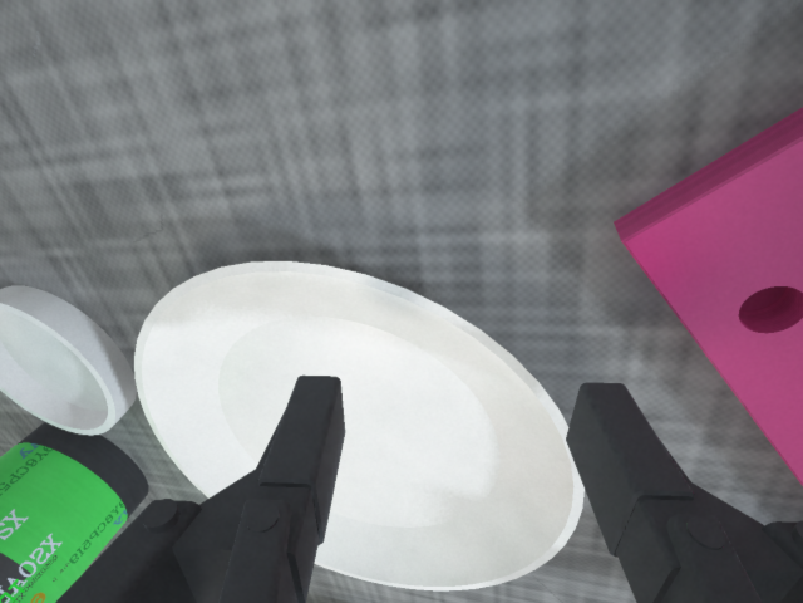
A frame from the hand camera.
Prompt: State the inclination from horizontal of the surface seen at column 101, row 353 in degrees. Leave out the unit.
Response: 86

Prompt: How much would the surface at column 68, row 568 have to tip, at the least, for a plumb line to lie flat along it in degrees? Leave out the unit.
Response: 0

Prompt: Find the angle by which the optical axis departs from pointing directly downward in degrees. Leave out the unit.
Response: 36

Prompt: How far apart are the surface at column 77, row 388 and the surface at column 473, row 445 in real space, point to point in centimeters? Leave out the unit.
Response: 17.5

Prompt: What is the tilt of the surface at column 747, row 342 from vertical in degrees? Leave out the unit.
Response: 90

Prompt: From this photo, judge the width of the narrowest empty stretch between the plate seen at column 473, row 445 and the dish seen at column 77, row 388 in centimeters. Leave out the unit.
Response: 1.8

